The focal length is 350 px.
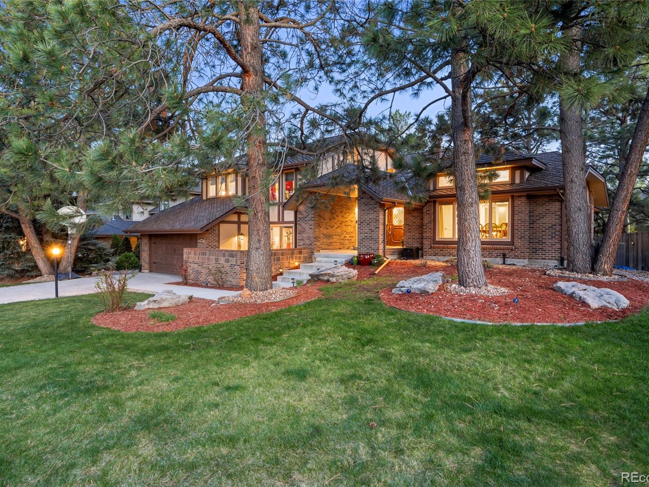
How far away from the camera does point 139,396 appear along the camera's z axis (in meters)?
3.30

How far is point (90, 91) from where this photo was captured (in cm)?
540

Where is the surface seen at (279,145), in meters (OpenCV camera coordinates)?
(-0.86, -1.87, 6.67)

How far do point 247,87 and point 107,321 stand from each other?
5331mm

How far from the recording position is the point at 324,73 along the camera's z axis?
8525 millimetres

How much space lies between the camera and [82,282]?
14.1 metres

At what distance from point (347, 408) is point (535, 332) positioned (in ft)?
9.11

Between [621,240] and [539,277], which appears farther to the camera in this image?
[621,240]

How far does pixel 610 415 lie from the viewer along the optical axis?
2673 mm

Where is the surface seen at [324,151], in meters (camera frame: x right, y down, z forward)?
(-0.01, -2.18, 8.25)

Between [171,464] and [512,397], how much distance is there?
2761mm

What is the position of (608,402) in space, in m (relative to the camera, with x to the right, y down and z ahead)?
(2.35, 1.32, 2.85)

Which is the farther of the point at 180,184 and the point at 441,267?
the point at 441,267

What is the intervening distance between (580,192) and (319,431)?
29.9 feet

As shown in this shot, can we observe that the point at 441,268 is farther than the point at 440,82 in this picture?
Yes

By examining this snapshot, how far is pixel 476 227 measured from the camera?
21.5 ft

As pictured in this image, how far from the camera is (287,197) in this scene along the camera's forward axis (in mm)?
15653

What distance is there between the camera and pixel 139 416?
295 cm

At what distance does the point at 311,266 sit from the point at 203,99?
623cm

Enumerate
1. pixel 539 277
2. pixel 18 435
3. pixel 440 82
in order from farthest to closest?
pixel 539 277, pixel 440 82, pixel 18 435

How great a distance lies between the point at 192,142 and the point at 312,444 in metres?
4.11

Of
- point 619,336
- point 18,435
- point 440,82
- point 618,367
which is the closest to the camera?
point 18,435

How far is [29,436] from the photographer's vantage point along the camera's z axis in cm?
273
